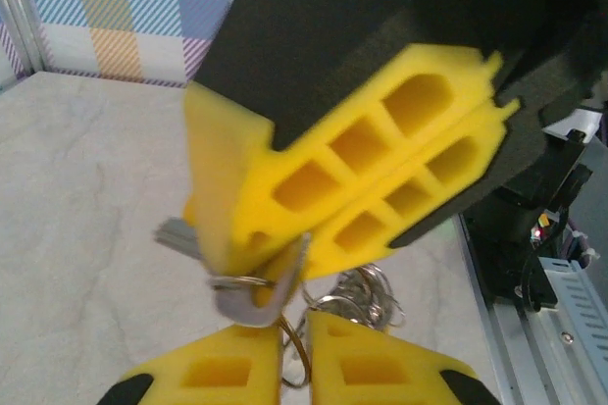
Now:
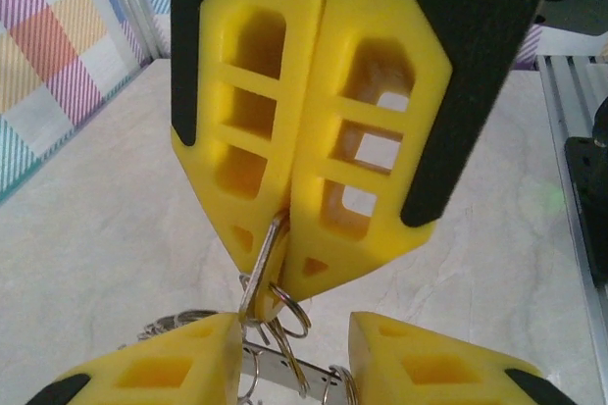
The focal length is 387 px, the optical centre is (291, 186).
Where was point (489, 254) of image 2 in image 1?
[397, 279]
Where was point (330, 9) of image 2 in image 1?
moved
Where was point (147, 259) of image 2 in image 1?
[10, 296]
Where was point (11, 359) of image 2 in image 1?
out of view
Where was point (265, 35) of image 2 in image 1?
moved
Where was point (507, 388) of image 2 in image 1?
on the gripper
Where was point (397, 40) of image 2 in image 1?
moved
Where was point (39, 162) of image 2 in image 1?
out of view
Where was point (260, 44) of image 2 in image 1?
moved
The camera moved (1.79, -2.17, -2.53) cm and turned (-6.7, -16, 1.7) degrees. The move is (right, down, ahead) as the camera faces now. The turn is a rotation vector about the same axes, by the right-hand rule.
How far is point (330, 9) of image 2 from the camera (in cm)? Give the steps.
In image 1: it moved, so can't triangulate
Estimated depth: about 5.3 cm
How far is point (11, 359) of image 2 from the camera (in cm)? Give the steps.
In image 1: out of view, so can't triangulate
Estimated depth: about 37.4 cm
